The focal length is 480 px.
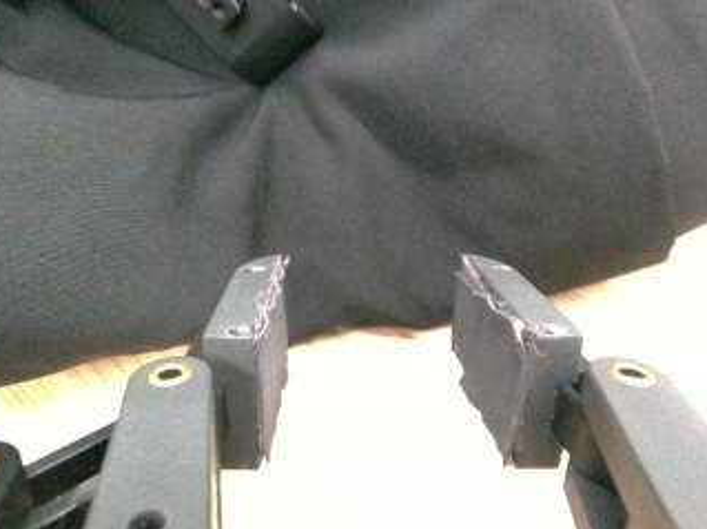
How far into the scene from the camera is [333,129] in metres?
0.141

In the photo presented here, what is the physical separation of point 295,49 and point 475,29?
0.162ft

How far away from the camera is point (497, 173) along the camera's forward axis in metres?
0.137

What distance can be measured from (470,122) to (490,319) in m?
0.070

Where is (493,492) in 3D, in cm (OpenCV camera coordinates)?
(3.1, 5.2, 11.0)

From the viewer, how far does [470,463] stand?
0.373 ft

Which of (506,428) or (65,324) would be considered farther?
(65,324)

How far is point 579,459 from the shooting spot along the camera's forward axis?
0.221ft

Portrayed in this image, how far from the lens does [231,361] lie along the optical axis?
0.232 feet

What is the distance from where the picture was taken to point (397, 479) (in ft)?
0.370

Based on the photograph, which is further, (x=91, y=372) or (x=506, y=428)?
(x=91, y=372)

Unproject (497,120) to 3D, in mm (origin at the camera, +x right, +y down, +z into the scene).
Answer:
(39, -39, 133)

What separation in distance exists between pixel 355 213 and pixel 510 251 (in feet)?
0.154

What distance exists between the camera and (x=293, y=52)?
0.136 metres

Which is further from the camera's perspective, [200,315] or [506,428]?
[200,315]

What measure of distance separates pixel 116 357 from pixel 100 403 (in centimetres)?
1.3

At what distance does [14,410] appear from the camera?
0.124m

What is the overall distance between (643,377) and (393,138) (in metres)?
0.094

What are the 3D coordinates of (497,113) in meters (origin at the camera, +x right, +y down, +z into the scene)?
(0.039, -0.041, 0.132)

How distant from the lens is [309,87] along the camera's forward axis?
0.142 meters

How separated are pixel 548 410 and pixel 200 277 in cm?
9.0
